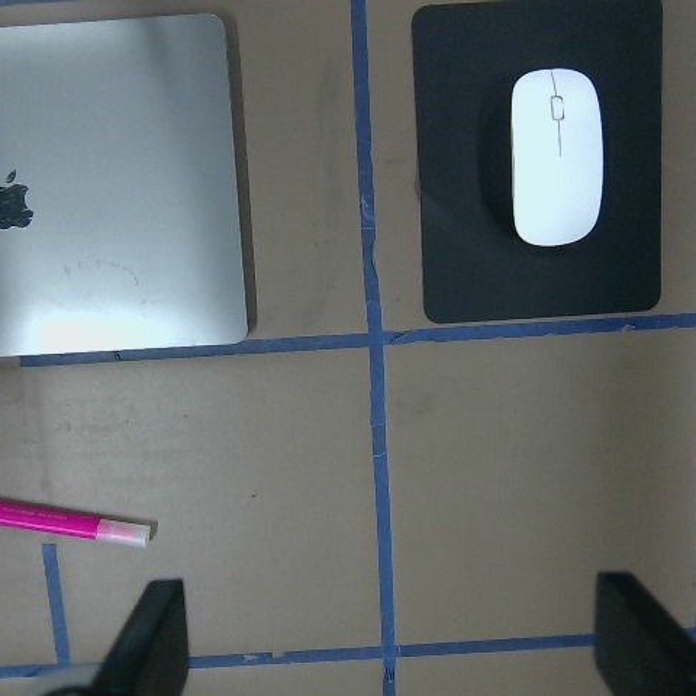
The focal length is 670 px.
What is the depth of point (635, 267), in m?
0.46
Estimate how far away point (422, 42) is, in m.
0.43
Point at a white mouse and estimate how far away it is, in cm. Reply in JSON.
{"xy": [557, 151], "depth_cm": 42.6}
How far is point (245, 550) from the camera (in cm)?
49.4
